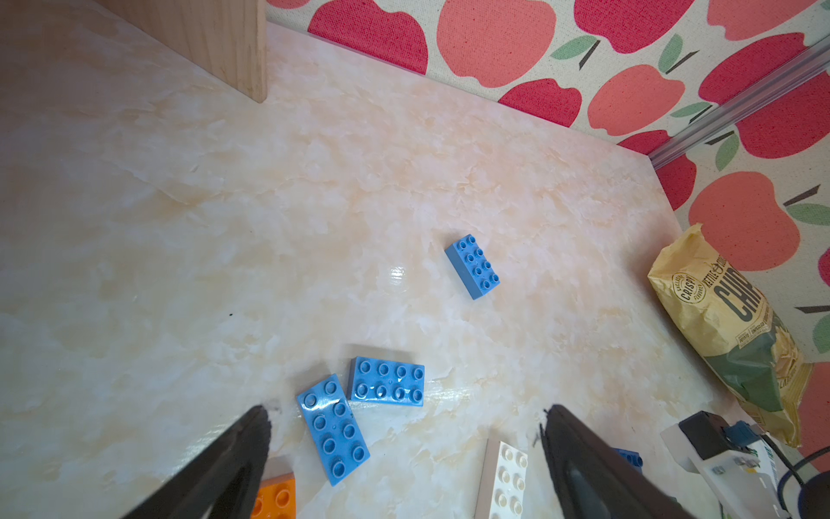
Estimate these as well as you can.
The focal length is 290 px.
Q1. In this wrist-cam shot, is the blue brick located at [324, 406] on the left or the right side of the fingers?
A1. left

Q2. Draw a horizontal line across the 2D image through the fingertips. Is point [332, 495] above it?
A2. no

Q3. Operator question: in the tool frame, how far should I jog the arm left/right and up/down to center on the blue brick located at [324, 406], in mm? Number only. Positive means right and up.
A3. (-65, -108)

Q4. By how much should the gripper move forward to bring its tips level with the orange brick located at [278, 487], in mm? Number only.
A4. 45

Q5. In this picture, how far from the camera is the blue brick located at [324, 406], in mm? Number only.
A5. 221

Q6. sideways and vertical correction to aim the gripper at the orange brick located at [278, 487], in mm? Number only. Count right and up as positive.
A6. (-88, -130)

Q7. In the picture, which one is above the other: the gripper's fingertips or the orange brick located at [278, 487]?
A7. the gripper's fingertips

